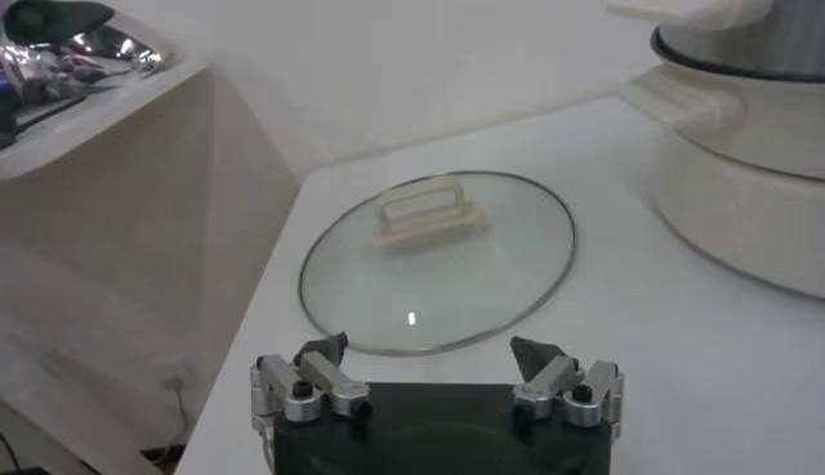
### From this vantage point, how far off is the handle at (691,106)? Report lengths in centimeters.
26.4 centimeters

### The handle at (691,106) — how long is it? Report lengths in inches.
3.1 inches

